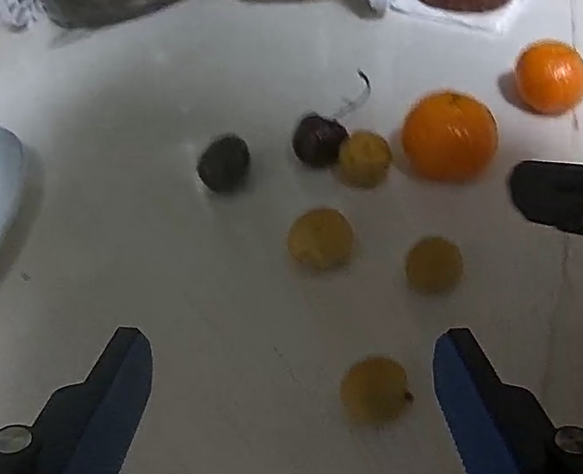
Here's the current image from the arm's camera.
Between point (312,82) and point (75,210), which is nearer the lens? Point (75,210) is nearer.
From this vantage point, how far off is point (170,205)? 27.5 centimeters, roughly.
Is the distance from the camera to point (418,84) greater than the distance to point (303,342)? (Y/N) Y
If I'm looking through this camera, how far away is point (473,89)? 30.9 centimeters.
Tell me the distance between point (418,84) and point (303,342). approx 19.3 centimeters
